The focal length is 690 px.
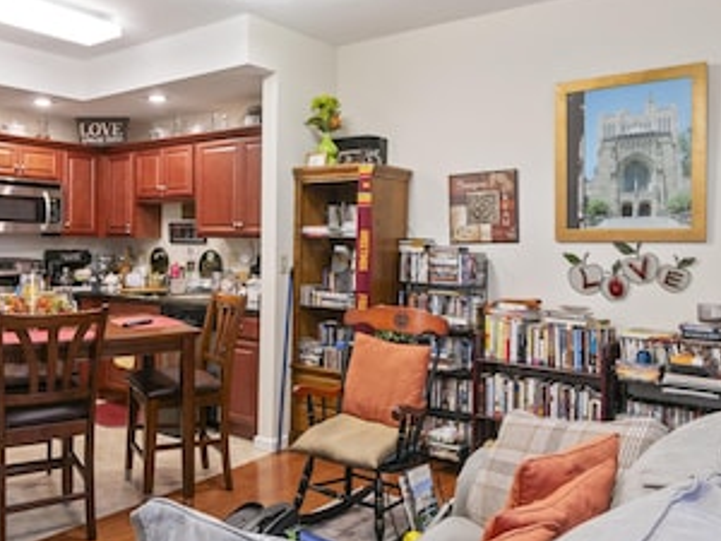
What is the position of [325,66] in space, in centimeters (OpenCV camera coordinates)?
(-26, -143, 478)

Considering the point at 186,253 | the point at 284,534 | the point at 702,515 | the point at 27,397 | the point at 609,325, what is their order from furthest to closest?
the point at 186,253 → the point at 609,325 → the point at 27,397 → the point at 284,534 → the point at 702,515

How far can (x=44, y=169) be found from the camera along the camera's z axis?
5383 mm

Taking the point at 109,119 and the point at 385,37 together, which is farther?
the point at 109,119

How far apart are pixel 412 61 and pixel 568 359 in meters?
2.14

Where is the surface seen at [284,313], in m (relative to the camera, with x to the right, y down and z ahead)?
(-0.52, 0.28, 4.53)

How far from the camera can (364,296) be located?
4.23 metres

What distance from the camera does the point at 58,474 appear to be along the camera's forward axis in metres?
3.71

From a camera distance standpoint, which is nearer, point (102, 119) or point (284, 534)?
point (284, 534)

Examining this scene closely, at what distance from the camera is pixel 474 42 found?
14.3ft

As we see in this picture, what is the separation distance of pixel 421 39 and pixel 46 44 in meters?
2.56

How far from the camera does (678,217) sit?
3766mm

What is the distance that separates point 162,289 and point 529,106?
311cm

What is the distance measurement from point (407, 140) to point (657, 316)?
182 centimetres

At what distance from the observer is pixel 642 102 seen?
383cm

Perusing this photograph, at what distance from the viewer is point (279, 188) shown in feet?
14.5

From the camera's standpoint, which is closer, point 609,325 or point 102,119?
point 609,325

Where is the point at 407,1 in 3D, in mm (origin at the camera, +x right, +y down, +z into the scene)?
(249, -1558, 4016)

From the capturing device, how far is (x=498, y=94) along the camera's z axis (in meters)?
4.28

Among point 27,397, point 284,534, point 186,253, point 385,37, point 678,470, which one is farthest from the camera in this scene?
point 186,253

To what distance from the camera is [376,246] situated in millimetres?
4288

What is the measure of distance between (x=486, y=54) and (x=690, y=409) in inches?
90.0

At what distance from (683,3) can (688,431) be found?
2738mm
